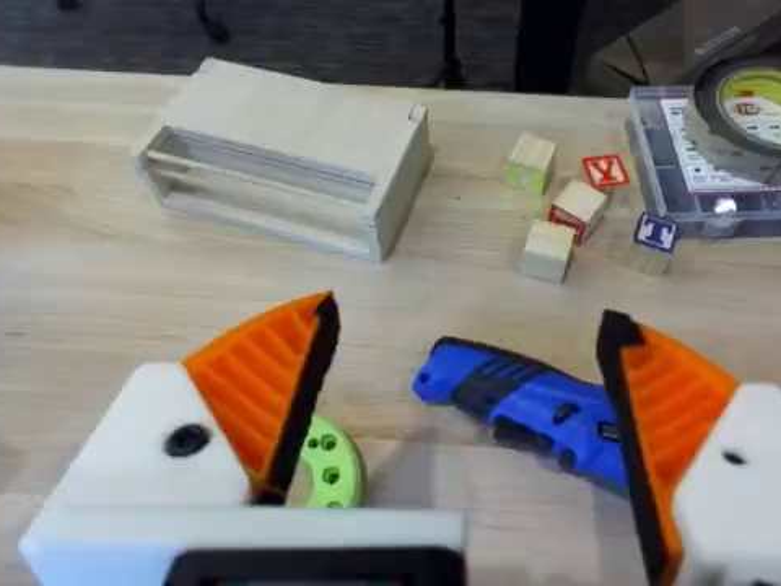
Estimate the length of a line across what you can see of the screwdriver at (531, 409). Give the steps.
Physical size ~ 5.1 cm
Opposite edges: (515, 447), (551, 366)
Apparent size = sqrt((551 - 515)**2 + (447 - 366)**2) = 89 px
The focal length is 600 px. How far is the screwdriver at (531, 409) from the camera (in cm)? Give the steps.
Depth = focal length * physical size / apparent size = 600 * 5.1 / 89 = 34.4 cm
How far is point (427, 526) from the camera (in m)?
0.094
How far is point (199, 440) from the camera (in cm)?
12.0
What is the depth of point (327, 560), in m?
0.085
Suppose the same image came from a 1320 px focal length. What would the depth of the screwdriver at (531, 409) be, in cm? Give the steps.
Depth = focal length * physical size / apparent size = 1320 * 5.1 / 89 = 75.6 cm
